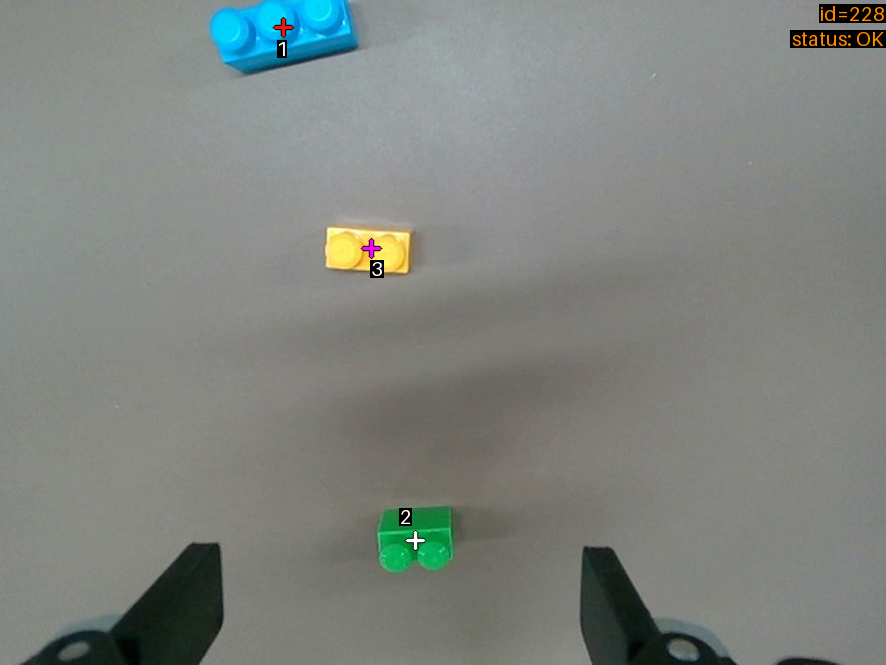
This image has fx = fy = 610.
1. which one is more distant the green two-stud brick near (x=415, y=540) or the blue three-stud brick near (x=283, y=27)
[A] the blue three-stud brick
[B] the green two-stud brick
B
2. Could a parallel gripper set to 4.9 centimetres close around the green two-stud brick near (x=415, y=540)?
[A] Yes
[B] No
B
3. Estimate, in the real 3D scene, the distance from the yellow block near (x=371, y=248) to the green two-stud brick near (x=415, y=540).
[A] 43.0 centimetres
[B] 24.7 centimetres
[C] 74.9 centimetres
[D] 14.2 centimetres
B
